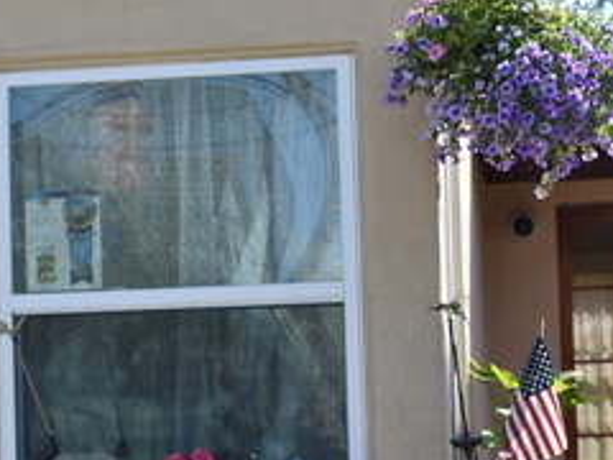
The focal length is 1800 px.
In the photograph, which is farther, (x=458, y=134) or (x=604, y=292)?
(x=604, y=292)

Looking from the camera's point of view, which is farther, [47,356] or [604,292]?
[604,292]

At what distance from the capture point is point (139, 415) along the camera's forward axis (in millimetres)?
6059

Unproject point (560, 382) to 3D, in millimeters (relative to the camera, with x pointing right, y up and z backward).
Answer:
(865, -517, -6112)

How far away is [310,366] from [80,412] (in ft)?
2.63

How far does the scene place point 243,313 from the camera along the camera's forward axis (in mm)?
6047

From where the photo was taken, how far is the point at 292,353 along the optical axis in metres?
6.00

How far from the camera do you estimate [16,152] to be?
6.19m

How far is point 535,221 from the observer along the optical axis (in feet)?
33.7

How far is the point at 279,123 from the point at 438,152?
60 cm

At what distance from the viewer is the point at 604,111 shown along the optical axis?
18.6 feet

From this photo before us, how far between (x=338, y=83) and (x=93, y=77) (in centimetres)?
85

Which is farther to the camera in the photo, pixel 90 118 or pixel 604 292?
pixel 604 292

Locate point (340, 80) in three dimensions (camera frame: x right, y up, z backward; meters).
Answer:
(0.11, 0.50, -6.03)

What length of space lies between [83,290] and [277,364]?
0.71 metres

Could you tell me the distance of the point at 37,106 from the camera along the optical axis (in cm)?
620

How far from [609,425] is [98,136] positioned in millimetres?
4923

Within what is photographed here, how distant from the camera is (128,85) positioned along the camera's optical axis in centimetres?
617

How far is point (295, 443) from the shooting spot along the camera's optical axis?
5.96 meters

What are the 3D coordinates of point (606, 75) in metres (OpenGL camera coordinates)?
(0.94, 0.48, -5.66)

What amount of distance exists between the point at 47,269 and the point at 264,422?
3.00 ft
